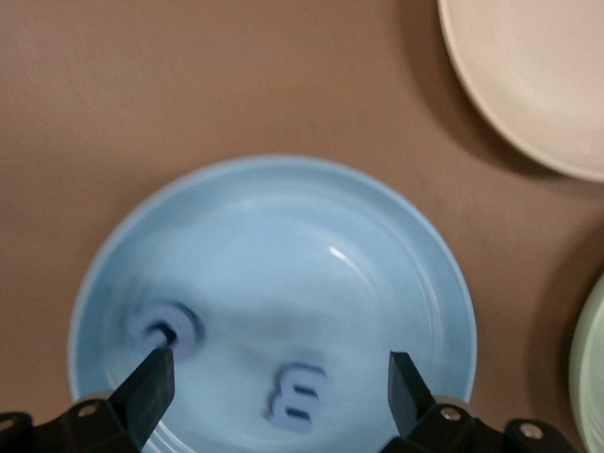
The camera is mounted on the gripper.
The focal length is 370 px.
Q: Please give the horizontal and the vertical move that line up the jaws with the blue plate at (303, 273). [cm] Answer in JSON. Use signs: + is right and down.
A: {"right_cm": 0.9, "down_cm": -3.6}
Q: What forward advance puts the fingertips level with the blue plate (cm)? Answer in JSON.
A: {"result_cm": 3.5}
